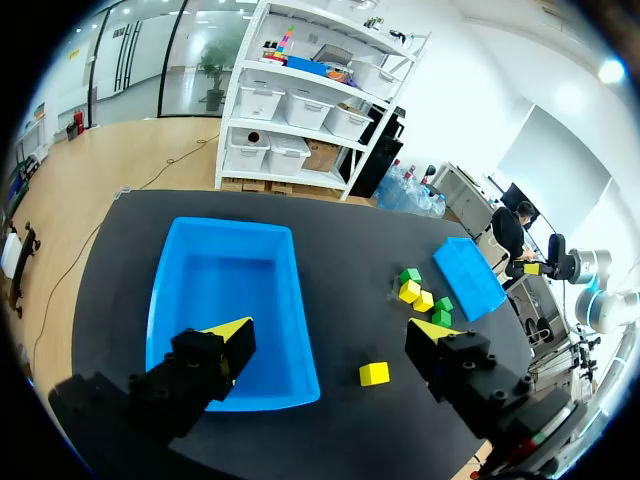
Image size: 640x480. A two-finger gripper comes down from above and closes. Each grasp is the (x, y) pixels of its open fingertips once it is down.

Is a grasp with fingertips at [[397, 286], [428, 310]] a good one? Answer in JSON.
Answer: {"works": true}

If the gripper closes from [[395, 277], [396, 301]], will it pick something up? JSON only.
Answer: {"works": false, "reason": "slips"}

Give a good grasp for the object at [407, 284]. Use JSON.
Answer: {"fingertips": [[401, 280], [402, 303]]}

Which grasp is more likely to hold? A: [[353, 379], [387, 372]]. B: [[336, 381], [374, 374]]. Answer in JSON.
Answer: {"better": "A", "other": "finger_hits_object"}

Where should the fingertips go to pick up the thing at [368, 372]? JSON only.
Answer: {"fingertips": [[361, 353], [385, 390]]}

